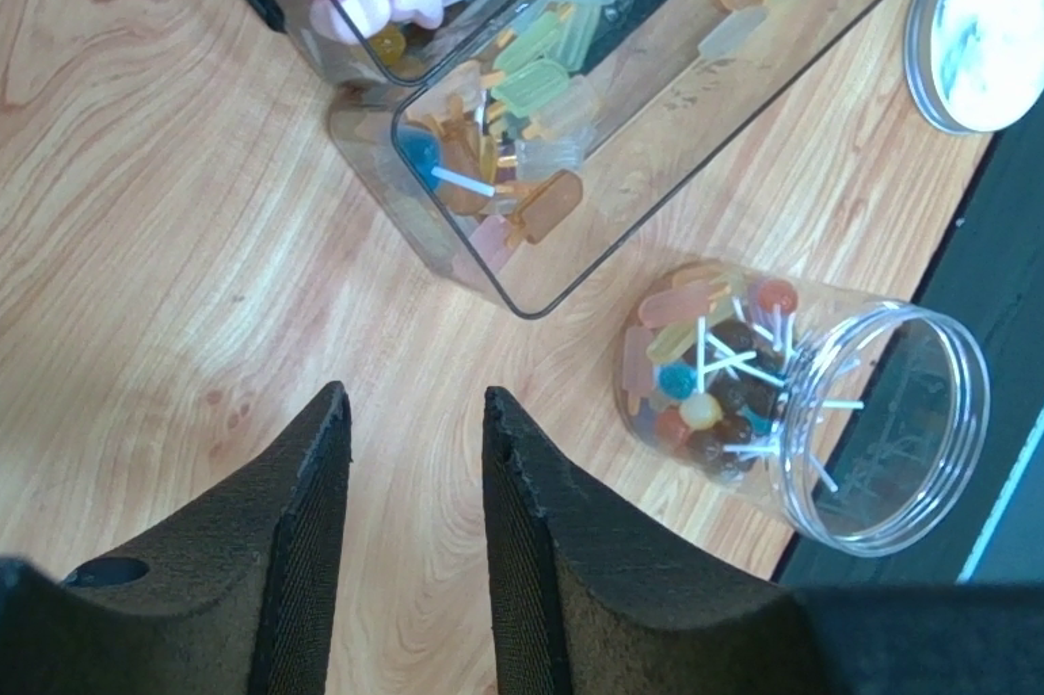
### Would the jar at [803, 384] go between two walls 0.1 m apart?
yes

